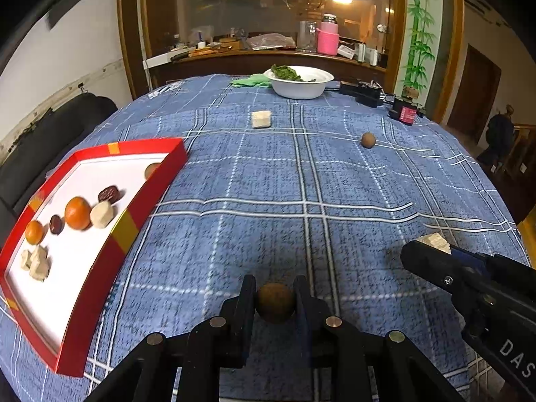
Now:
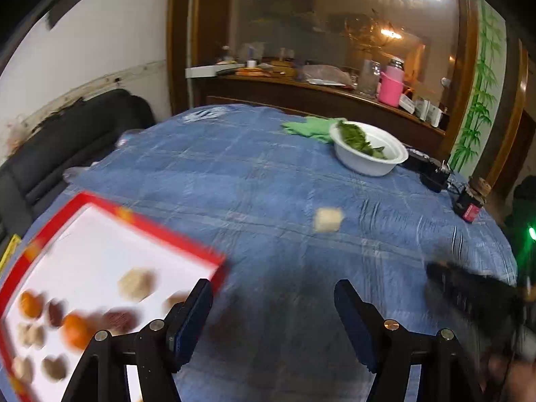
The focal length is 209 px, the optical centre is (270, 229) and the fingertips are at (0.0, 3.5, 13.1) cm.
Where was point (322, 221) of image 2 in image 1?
[255, 119]
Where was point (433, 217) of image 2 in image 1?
[359, 112]
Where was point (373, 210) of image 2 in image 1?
[301, 111]
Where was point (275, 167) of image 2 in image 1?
[224, 105]
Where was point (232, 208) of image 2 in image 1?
[191, 129]
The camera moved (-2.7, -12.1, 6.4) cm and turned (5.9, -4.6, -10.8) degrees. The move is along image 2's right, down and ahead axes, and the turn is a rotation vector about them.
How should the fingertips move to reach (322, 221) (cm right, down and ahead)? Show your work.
Same point in image 1: (255, 119)
Lens distortion: too large to triangulate
Depth by eye ≈ 21.5 cm
Right of the camera ≈ 5.5 cm
Down from the camera ≈ -0.8 cm
From the fingertips = (right, down, depth) − fingertips = (5.5, -0.8, 21.5) − (0.0, 3.5, 13.1) = (5.5, -4.3, 8.4) cm
Between the fingers? no
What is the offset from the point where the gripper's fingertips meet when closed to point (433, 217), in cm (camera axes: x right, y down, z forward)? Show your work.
Same point in image 1: (359, 112)
Lens distortion: too large to triangulate
Depth by eye ≈ 23.8 cm
Right of the camera ≈ 24.0 cm
Down from the camera ≈ -1.8 cm
From the fingertips = (right, down, depth) − fingertips = (24.0, -1.8, 23.8) − (0.0, 3.5, 13.1) = (24.0, -5.3, 10.7) cm
Between the fingers? no
